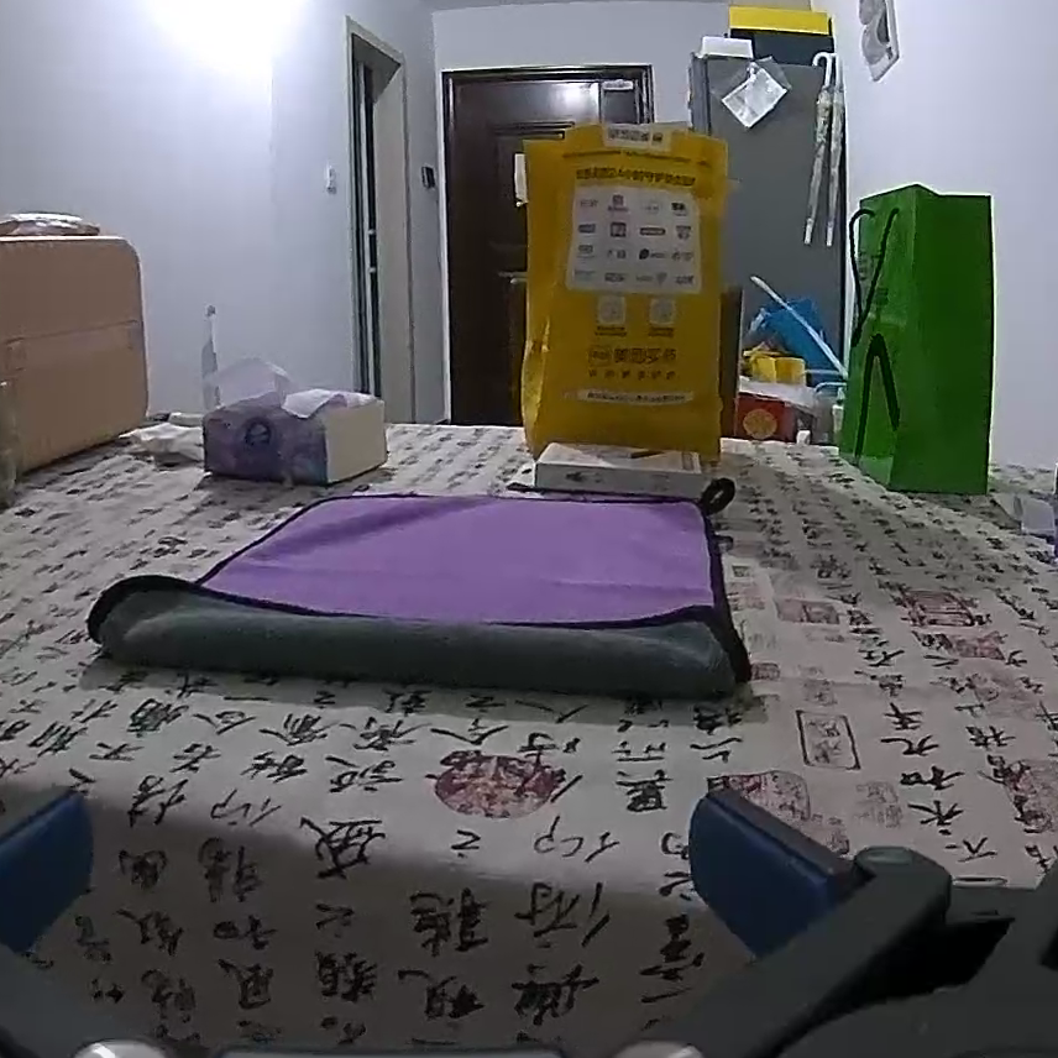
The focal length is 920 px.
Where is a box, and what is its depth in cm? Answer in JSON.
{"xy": [313, 439], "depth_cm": 74.3}
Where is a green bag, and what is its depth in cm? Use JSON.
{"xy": [923, 260], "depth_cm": 65.3}
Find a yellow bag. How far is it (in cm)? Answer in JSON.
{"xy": [622, 355], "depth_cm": 77.7}
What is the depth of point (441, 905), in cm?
26.6
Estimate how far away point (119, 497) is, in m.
0.741
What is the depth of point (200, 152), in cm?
300.6
